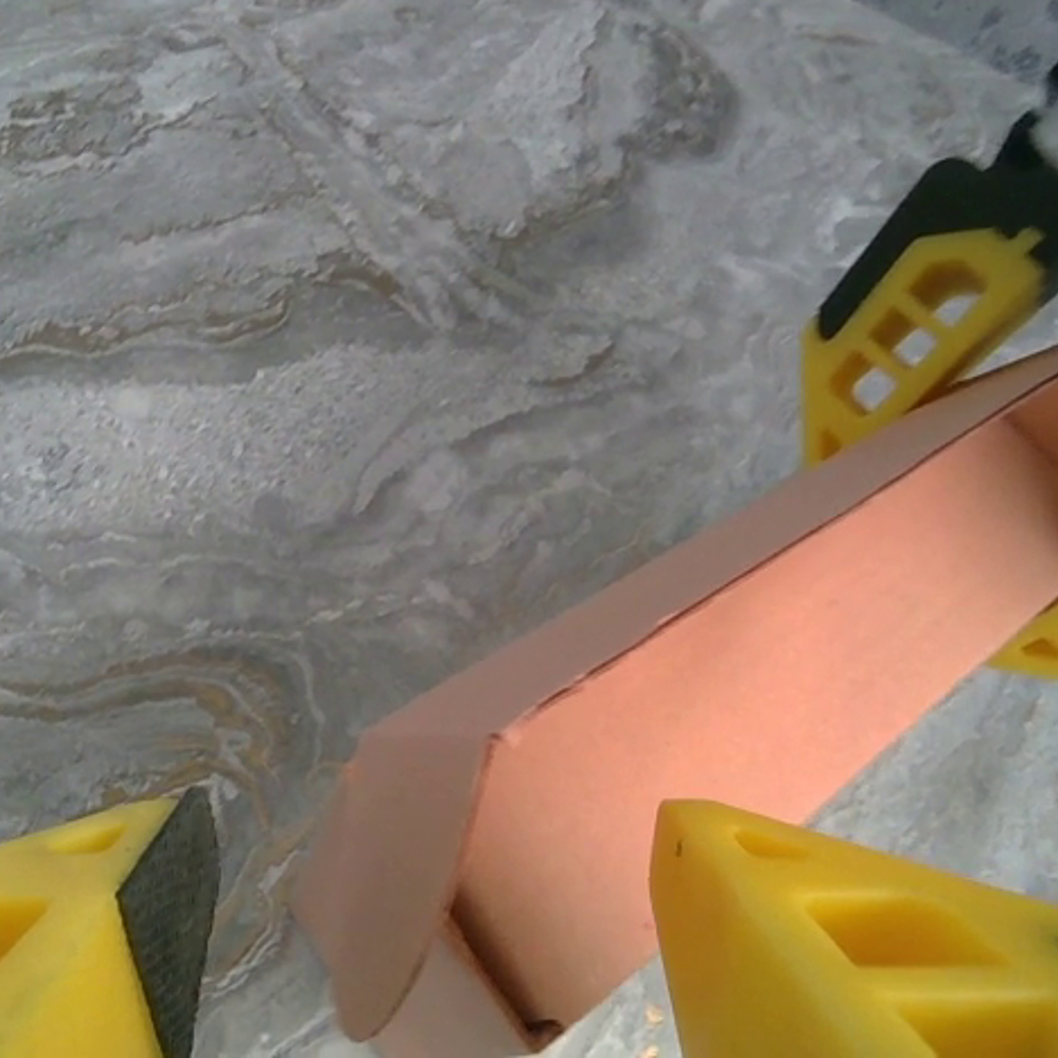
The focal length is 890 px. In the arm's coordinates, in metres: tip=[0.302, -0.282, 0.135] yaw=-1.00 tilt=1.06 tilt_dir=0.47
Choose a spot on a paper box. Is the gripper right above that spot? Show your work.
Paper box: pixel (641, 707)
Spot straight below the gripper: (334, 991)
Gap right in the picture ≈ 0.031 m
Gap up in the picture ≈ 0.023 m
Picture right, in the arm's axes = (cos(yaw), sin(yaw)) = (cos(-1.00), sin(-1.00)) = (0.540, -0.841)
Picture up, in the arm's axes = (-sin(yaw), cos(yaw)) = (0.841, 0.540)
Move = gap right × picture right + gap up × picture up = 0.031 × (0.540, -0.841) + 0.023 × (0.841, 0.540) = (0.036, -0.014) m
Target = tip + move = (0.302, -0.282) + (0.036, -0.014) = (0.338, -0.296) m
Length of the move = √(0.036² + (-0.014)²) = 0.039 m
Lined up (within 0.02 m)? 0.039 ≥ 0.02, so no
